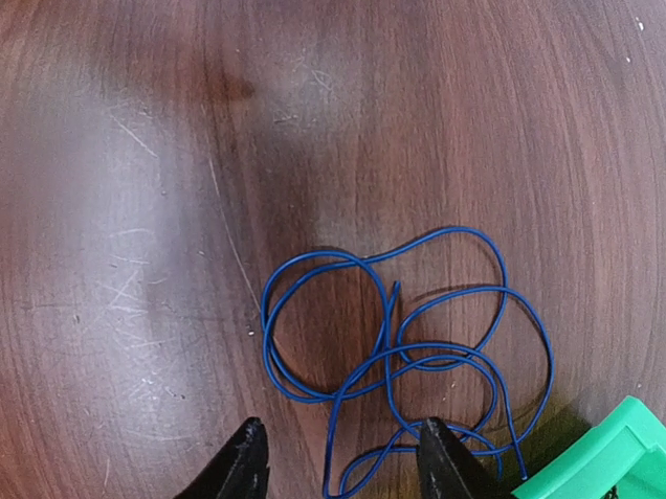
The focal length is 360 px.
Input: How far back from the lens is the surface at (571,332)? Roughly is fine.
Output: About 14 cm
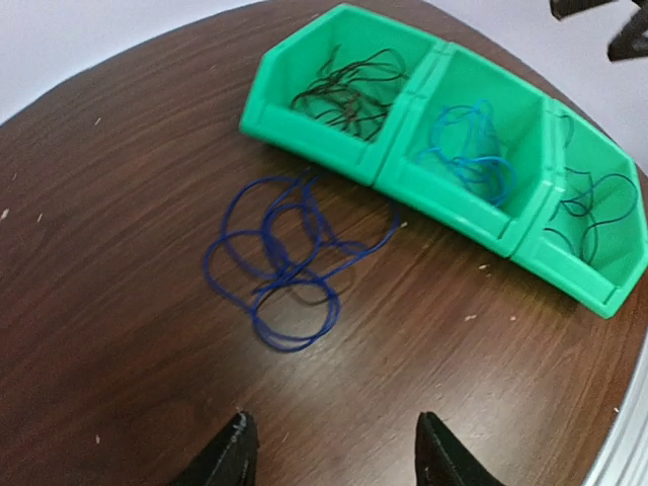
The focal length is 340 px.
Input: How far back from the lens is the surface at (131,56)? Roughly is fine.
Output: About 34 cm
